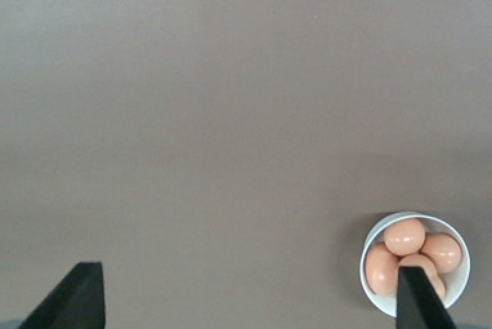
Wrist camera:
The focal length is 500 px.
If the image were rotated a full 360 degrees, which side would the egg at [403, 238] be on, right or left?
Answer:
Right.
Was the camera aimed too far right to have the white bowl at [455, 280] centred?
Answer:
No.
If the arm reached for the image centre instead of the egg at [403, 238], which way would it need to shift to reach the egg at [403, 238], right or left?
Answer:
Right.
